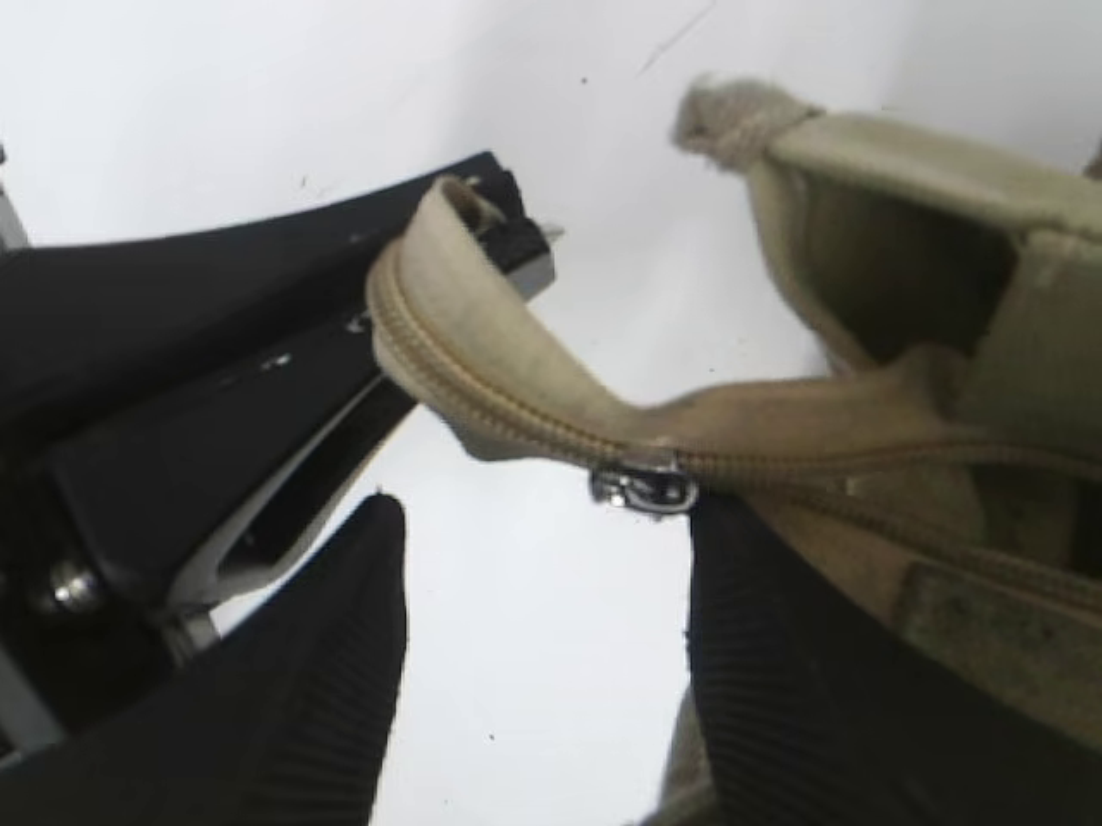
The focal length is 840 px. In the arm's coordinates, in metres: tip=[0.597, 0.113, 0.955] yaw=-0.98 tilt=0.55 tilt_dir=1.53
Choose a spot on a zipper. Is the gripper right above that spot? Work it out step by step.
Zipper: at (519, 403)
Spot straight below the gripper: (775, 401)
Gap right in the image ≈ 0.003 m
Gap up in the image ≈ 0.024 m
Image right, in the arm's axes = (cos(yaw), sin(yaw)) = (cos(-0.98), sin(-0.98)) = (0.557, -0.830)
Image up, in the arm's axes = (-sin(yaw), cos(yaw)) = (0.830, 0.557)
Move = gap right × image right + gap up × image up = 0.003 × (0.557, -0.830) + 0.024 × (0.830, 0.557) = (0.022, 0.011) m
Target = tip + move = (0.597, 0.113) + (0.022, 0.011) = (0.619, 0.124) m
Length of the move = √(0.022² + 0.011²) = 0.025 m
Lined up (within 0.02 m)? 0.025 ≥ 0.02, so no
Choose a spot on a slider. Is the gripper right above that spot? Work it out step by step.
Slider: at (644, 487)
Spot straight below the gripper: (775, 401)
Gap right in the image ≈ 0.018 m (measured in the arm's xy plane; from this camera angle, the point appears left of the landing spot)
Gap up in the image ≈ 0.014 m (measured in the arm's xy plane; from this camera angle, the point appears below the landing spot)
Image right, in the arm's axes = (cos(yaw), sin(yaw)) = (cos(-0.98), sin(-0.98)) = (0.557, -0.830)
Image up, in the arm's axes = (-sin(yaw), cos(yaw)) = (0.830, 0.557)
Move = gap right × image right + gap up × image up = 0.018 × (0.557, -0.830) + 0.014 × (0.830, 0.557) = (0.022, -0.007) m
Target = tip + move = (0.597, 0.113) + (0.022, -0.007) = (0.619, 0.106) m
Length of the move = √(0.022² + (-0.007)²) = 0.023 m
Lined up (within 0.02 m)? 0.023 ≥ 0.02, so no
